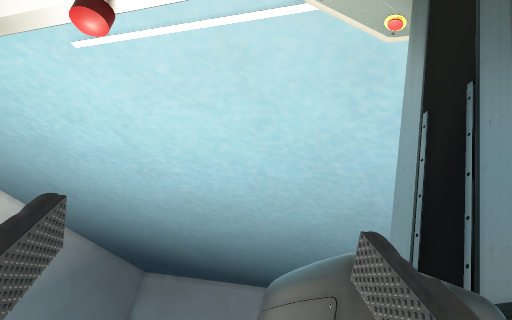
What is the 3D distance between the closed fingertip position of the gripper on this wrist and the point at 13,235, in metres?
0.083

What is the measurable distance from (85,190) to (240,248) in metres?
1.275

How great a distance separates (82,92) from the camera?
2.121 meters

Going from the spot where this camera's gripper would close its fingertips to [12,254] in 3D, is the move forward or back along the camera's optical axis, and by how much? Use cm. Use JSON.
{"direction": "back", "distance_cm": 6.2}

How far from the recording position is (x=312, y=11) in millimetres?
1392

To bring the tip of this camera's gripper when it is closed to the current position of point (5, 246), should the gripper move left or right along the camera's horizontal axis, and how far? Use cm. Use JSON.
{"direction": "left", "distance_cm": 5.8}

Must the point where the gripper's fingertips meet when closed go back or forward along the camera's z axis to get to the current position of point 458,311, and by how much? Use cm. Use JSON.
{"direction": "back", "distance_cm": 6.1}

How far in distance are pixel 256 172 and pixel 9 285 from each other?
7.543 feet

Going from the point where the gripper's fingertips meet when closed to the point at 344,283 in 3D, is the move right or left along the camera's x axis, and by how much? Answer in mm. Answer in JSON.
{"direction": "right", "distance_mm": 95}

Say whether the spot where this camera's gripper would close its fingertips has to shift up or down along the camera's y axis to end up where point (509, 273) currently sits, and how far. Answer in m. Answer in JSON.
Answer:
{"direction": "down", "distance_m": 0.081}

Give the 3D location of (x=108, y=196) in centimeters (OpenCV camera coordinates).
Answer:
(-106.7, 26.4, 333.0)

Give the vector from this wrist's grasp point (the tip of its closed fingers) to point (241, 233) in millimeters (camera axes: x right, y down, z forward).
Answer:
(-89, 505, 3179)

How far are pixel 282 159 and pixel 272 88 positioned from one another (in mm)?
556

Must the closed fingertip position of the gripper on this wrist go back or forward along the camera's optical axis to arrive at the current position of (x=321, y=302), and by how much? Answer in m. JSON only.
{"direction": "forward", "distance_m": 0.210}

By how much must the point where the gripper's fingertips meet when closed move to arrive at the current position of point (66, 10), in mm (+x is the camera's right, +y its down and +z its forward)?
(-117, -142, 124)

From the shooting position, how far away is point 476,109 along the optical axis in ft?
2.013

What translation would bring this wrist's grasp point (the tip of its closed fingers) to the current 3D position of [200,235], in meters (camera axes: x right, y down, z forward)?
(-0.423, 0.565, 3.453)

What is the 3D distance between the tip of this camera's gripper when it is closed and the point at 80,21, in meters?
0.193

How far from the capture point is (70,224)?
4.278m

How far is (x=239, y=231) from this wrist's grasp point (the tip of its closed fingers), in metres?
3.188
